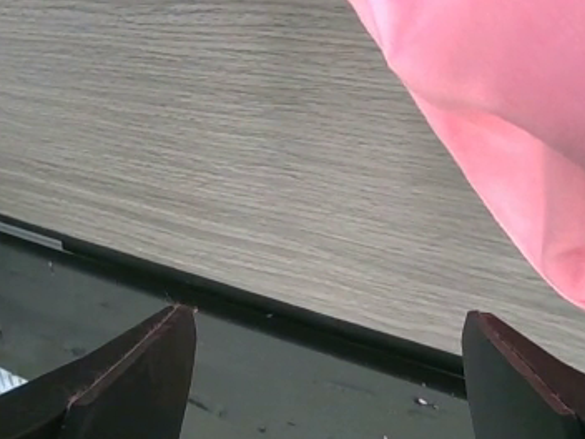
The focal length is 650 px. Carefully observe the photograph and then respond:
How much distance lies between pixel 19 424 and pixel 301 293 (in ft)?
0.688

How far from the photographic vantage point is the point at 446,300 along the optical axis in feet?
0.812

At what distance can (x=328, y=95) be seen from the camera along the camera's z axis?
244 millimetres

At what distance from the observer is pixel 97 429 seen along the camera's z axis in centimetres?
9.2

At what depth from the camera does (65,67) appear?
12.49 inches

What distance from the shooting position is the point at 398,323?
0.264 meters

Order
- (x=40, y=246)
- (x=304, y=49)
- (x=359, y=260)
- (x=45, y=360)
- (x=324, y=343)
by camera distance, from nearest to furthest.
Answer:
1. (x=304, y=49)
2. (x=359, y=260)
3. (x=324, y=343)
4. (x=40, y=246)
5. (x=45, y=360)

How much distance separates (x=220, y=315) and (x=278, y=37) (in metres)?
0.139

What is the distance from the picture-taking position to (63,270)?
14.85 inches

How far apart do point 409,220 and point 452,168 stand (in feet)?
0.092

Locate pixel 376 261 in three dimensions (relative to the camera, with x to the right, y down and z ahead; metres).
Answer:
(0.034, 0.017, 0.259)

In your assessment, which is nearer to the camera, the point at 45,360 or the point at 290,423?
the point at 290,423

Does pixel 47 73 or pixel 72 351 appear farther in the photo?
pixel 72 351

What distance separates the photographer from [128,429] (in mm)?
105

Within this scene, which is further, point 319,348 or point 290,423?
point 290,423

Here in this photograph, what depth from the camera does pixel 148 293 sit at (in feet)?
1.129

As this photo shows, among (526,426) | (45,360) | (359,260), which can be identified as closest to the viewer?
(526,426)

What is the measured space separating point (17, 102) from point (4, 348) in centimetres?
18.4

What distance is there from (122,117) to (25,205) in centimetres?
10.8

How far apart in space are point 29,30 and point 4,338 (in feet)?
0.710

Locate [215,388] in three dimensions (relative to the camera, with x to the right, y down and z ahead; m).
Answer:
(-0.040, 0.088, 0.341)

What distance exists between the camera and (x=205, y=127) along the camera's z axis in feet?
0.927

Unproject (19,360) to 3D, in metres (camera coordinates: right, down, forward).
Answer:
(-0.181, 0.094, 0.439)
